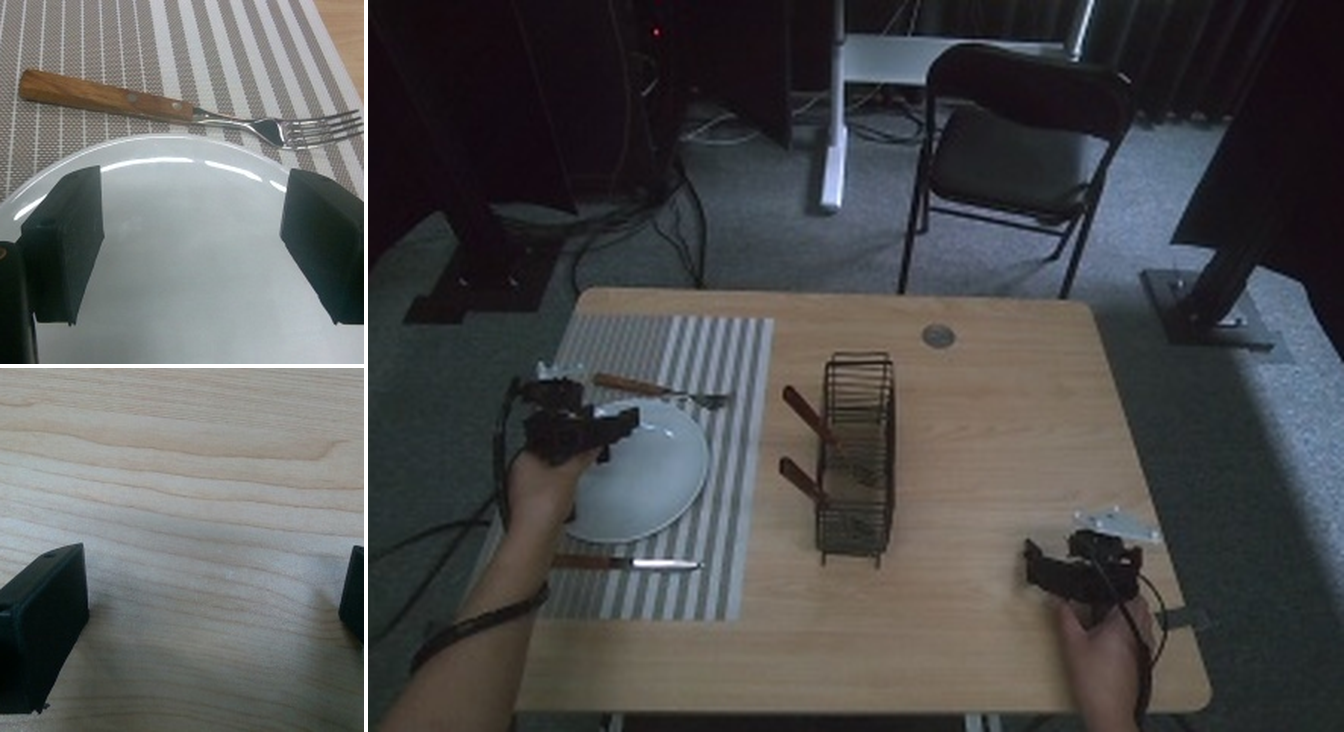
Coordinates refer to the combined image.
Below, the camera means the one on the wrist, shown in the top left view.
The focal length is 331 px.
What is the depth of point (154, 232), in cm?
16.5
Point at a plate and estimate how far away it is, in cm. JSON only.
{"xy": [184, 296], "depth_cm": 15.5}
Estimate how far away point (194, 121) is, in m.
0.201
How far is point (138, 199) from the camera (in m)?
0.168
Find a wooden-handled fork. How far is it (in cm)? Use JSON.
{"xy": [146, 107], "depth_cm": 19.0}
